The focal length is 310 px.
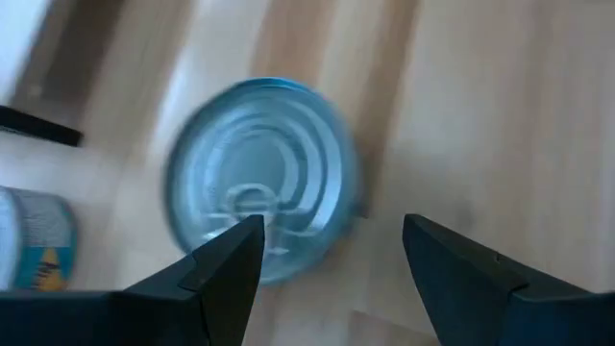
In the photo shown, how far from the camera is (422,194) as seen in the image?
5.34 inches

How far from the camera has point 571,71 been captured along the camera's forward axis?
5.05 inches

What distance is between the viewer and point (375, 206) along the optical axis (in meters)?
0.141

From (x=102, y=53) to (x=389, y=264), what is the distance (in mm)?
237

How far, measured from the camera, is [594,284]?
0.366ft

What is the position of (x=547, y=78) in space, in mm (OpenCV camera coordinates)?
(101, -41, 130)

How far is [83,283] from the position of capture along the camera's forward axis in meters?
0.181

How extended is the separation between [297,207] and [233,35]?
125 mm

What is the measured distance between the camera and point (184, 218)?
0.129 m

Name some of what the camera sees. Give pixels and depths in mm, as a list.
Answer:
- silver-lidded tin [260, 206]: 123 mm

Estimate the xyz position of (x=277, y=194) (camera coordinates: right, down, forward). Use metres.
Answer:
(-0.013, 0.007, 0.122)

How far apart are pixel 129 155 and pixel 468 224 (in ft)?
0.627

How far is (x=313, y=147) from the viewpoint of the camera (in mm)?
122

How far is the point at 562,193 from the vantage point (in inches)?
4.73

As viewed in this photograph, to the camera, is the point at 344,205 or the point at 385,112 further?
the point at 385,112

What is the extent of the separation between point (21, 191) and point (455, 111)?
24.2 centimetres

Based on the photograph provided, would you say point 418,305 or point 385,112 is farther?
point 385,112

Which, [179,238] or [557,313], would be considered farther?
[179,238]
